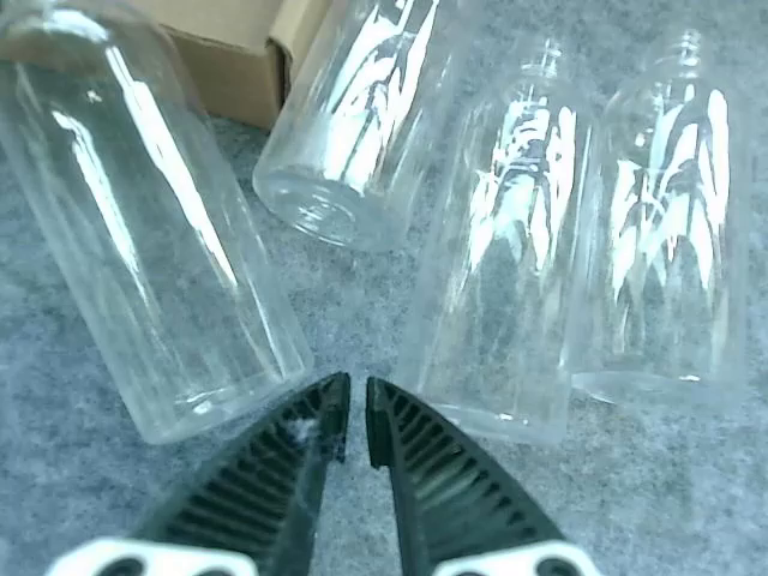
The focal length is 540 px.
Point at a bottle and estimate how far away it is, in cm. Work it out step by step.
Position in the image: (135, 195)
Endpoints: (50, 244), (226, 162)
Apparent span = √((226 - 50)² + (244 - 162)²) = 194 px
Real span ≈ 5.3 cm
Depth = focal length · real span / apparent span = 540 · 5.3 / 194 = 14.8 cm
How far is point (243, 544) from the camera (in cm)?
7.9
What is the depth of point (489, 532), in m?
0.08
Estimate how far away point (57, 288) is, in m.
0.15
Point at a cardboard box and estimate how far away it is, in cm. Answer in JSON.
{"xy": [244, 48], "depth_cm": 12.9}
